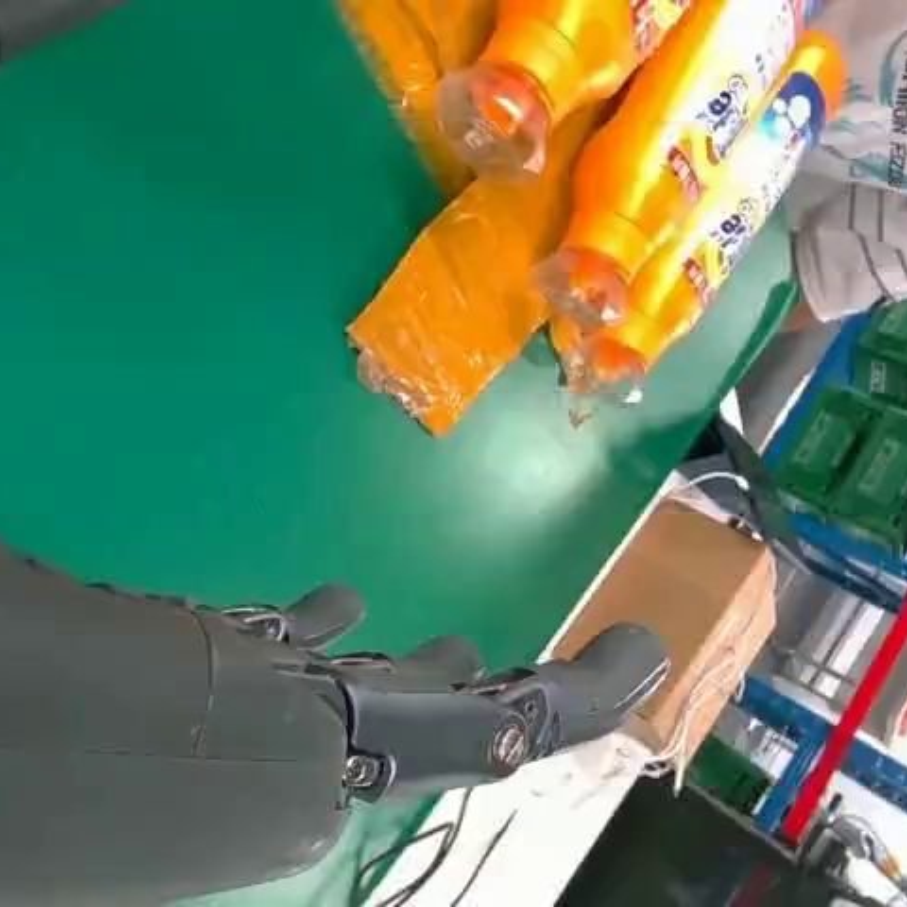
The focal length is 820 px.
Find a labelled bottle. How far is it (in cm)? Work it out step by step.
Pixel: (611, 354)
Edge pixels: (577, 392), (841, 73)
Size in the image = √((841 − 577)² + (392 − 73)²) = 414 px
Physical size ≈ 28.7 cm
Distance from the camera = focal length × physical size / size in the image = 820 × 28.7 / 414 = 56.8 cm
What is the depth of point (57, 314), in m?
0.321
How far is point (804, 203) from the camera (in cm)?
80.2
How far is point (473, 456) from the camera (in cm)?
57.6
